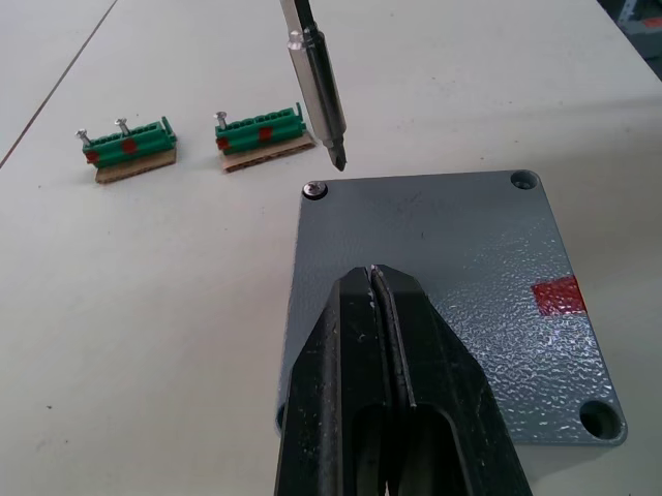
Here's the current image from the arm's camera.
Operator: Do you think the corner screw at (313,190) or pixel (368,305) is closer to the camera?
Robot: Pixel (368,305)
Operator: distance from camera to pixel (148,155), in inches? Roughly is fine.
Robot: 9 in
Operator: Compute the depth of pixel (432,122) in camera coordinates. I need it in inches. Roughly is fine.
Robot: 9 in
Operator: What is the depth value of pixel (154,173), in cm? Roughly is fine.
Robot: 22 cm
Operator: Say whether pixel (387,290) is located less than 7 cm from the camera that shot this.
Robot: No
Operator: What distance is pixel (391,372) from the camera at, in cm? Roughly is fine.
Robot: 6 cm
